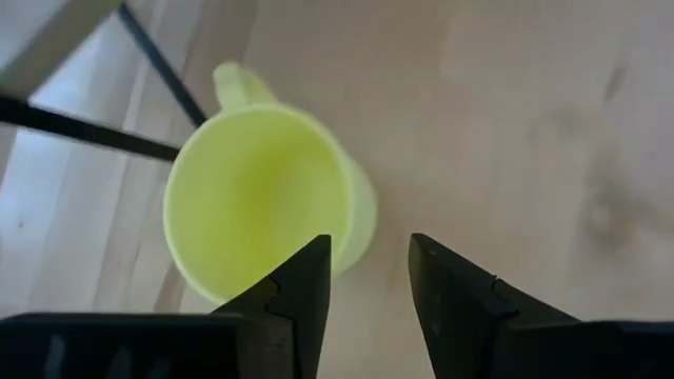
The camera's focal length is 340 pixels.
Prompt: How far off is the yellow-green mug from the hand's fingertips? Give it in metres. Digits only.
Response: 0.098

